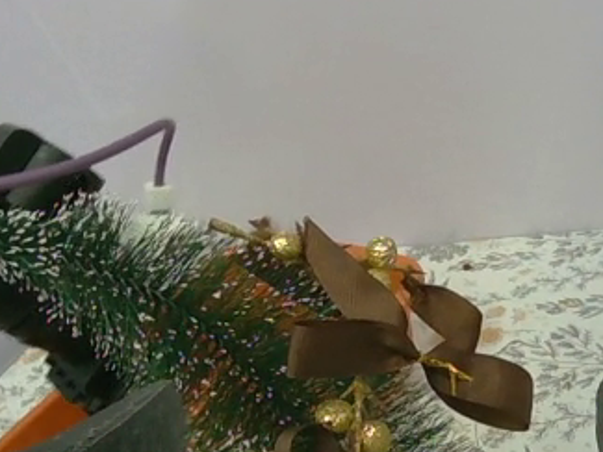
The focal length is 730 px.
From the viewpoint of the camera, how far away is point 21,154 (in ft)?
1.52

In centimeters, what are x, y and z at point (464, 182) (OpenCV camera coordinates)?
(18.5, -4.9, 81.7)

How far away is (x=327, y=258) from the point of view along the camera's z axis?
10.46 inches

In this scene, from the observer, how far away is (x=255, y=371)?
0.857 feet

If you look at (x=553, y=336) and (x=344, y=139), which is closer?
(x=553, y=336)

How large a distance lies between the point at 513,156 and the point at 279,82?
271 millimetres

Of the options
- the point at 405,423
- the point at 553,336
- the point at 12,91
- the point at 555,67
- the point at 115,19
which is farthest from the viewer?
the point at 12,91

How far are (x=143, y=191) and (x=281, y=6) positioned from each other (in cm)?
34.3

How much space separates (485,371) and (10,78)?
874mm

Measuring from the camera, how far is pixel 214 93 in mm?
880

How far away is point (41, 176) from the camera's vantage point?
46.1 cm

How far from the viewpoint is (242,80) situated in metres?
0.85

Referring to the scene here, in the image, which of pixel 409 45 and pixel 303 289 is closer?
pixel 303 289

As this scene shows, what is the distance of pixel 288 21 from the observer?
79.5 centimetres

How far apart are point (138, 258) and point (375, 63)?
0.57 metres

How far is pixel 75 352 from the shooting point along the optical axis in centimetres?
49.2

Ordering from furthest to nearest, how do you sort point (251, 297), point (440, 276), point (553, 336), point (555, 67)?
1. point (440, 276)
2. point (555, 67)
3. point (553, 336)
4. point (251, 297)

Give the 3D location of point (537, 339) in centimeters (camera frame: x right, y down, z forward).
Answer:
(22.3, 10.7, 66.3)

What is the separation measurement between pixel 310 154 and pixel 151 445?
29.83 inches

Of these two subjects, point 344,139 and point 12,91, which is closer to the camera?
point 344,139

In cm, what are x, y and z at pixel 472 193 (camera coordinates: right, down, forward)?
(19.5, -3.7, 82.3)

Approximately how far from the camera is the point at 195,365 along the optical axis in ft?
0.86

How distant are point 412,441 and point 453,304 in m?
0.06
